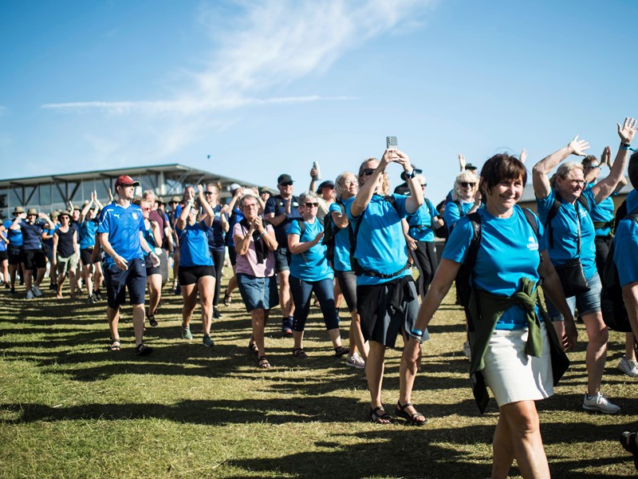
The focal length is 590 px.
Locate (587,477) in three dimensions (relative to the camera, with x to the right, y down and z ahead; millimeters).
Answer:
(1845, 1631, 4023)

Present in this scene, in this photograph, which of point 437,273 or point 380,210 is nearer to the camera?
point 437,273

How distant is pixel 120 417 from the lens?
5742 millimetres

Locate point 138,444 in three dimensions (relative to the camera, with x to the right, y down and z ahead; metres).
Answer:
(-1.50, 1.70, 5.01)

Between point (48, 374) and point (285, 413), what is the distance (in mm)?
3438

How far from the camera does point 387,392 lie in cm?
643

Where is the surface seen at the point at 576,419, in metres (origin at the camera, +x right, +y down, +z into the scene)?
(2.28, 1.59, 5.17)

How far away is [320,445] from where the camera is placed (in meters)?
4.93

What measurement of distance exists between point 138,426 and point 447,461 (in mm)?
2767

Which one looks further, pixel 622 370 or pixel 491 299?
pixel 622 370

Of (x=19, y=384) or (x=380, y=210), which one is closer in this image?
(x=380, y=210)

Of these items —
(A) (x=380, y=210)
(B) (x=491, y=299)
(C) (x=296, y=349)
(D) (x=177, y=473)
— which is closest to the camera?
(B) (x=491, y=299)

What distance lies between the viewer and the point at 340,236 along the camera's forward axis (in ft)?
22.4

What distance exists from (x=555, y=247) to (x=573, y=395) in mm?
1599

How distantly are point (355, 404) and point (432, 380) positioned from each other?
121cm

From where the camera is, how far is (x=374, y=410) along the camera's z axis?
542cm

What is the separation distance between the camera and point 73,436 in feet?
17.2

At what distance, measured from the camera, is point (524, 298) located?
3.21 m

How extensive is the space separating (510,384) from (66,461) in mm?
3515

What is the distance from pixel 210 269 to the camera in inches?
352

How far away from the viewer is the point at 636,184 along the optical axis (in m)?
3.49

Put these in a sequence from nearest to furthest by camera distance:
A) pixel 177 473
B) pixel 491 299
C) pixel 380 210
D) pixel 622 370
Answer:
1. pixel 491 299
2. pixel 177 473
3. pixel 380 210
4. pixel 622 370

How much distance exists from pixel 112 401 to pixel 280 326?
4.83 meters
